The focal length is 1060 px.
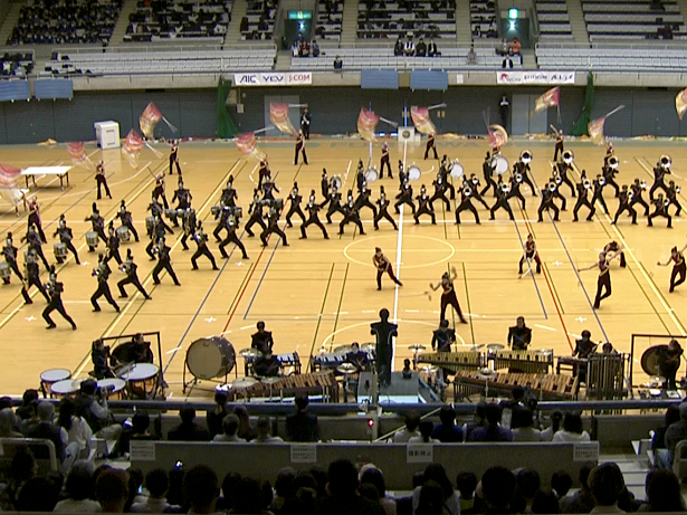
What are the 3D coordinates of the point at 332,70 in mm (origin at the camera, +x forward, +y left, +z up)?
(48960, 512, 8605)

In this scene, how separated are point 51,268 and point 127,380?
10462 mm

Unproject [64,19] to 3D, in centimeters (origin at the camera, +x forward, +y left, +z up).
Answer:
(5346, 1392, 1187)

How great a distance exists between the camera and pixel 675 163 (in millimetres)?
41692

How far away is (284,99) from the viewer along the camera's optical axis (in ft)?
164

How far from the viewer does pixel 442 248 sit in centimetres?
2945

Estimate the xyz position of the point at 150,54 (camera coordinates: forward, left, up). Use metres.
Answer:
(51.07, 9.23, 9.72)

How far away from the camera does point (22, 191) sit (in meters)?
35.9

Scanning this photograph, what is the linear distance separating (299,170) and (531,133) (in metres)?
13.6

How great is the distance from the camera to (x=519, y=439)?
11.4 metres

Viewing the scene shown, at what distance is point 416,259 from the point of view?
28.3 meters

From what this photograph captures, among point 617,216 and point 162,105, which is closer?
point 617,216

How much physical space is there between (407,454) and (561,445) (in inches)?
61.7

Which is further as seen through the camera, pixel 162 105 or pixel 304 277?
pixel 162 105

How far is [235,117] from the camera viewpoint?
165ft

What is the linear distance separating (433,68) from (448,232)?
19.8 m

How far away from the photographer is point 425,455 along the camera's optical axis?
35.3 feet

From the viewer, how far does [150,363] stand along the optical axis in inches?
721

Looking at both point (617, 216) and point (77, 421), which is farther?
point (617, 216)

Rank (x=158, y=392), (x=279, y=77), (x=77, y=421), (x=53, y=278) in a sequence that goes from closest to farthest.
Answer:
(x=77, y=421) < (x=158, y=392) < (x=53, y=278) < (x=279, y=77)

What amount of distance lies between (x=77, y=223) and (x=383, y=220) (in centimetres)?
954

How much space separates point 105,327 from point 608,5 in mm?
37676

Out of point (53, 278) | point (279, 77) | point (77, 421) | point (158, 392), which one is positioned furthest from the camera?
point (279, 77)
